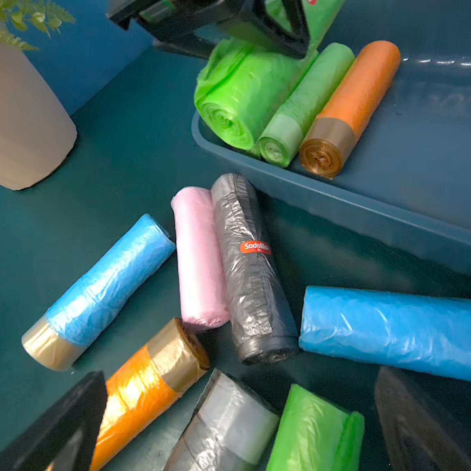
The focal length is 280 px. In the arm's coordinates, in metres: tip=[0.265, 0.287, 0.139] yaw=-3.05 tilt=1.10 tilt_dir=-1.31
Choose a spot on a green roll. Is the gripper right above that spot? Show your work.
Green roll: at (315, 454)
Spot straight below the gripper: (283, 417)
Error right in the image ≈ 0.017 m
Error up in the image ≈ -0.017 m
Image right, in the arm's axes = (cos(yaw), sin(yaw)) = (cos(-3.05), sin(-3.05)) = (-0.996, -0.091)
Image up, in the arm's axes = (-sin(yaw), cos(yaw)) = (0.091, -0.996)
Move = error right × image right + error up × image up = 0.017 × (-0.996, -0.091) + (-0.017) × (0.091, -0.996) = (-0.018, 0.015) m
New position = tip + move = (0.265, 0.287) + (-0.018, 0.015) = (0.247, 0.302) m
Length of the move = √((-0.018)² + 0.015²) = 0.023 m
Lined up (within 0.02 m)? 0.023 ≥ 0.02, so no
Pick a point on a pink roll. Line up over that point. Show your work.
Pink roll: at (201, 271)
Spot straight below the gripper: (283, 417)
Error right in the image ≈ -0.060 m
Error up in the image ≈ 0.101 m
Image right, in the arm's axes = (cos(yaw), sin(yaw)) = (cos(-3.05), sin(-3.05)) = (-0.996, -0.091)
Image up, in the arm's axes = (-sin(yaw), cos(yaw)) = (0.091, -0.996)
Move = error right × image right + error up × image up = -0.060 × (-0.996, -0.091) + 0.101 × (0.091, -0.996) = (0.069, -0.095) m
New position = tip + move = (0.265, 0.287) + (0.069, -0.095) = (0.334, 0.192) m
Length of the move = √(0.069² + (-0.095)²) = 0.117 m
Lined up to begin with (within 0.02 m)? 0.117 ≥ 0.02, so no
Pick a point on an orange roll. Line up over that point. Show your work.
Orange roll: at (340, 124)
Spot straight below the gripper: (283, 417)
Error right in the image ≈ 0.075 m
Error up in the image ≈ 0.209 m
Image right, in the arm's axes = (cos(yaw), sin(yaw)) = (cos(-3.05), sin(-3.05)) = (-0.996, -0.091)
Image up, in the arm's axes = (-sin(yaw), cos(yaw)) = (0.091, -0.996)
Move = error right × image right + error up × image up = 0.075 × (-0.996, -0.091) + 0.209 × (0.091, -0.996) = (-0.056, -0.215) m
New position = tip + move = (0.265, 0.287) + (-0.056, -0.215) = (0.209, 0.072) m
Length of the move = √((-0.056)² + (-0.215)²) = 0.222 m
Lined up to begin with (within 0.02 m)? 0.222 ≥ 0.02, so no
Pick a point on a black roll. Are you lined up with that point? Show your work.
Black roll: at (260, 315)
Spot straight below the gripper: (283, 417)
Error right in the image ≈ -0.008 m
Error up in the image ≈ 0.055 m
Image right, in the arm's axes = (cos(yaw), sin(yaw)) = (cos(-3.05), sin(-3.05)) = (-0.996, -0.091)
Image up, in the arm's axes = (-sin(yaw), cos(yaw)) = (0.091, -0.996)
Move = error right × image right + error up × image up = -0.008 × (-0.996, -0.091) + 0.055 × (0.091, -0.996) = (0.013, -0.054) m
New position = tip + move = (0.265, 0.287) + (0.013, -0.054) = (0.278, 0.233) m
Length of the move = √(0.013² + (-0.054)²) = 0.056 m
Lined up (within 0.02 m)? 0.056 ≥ 0.02, so no
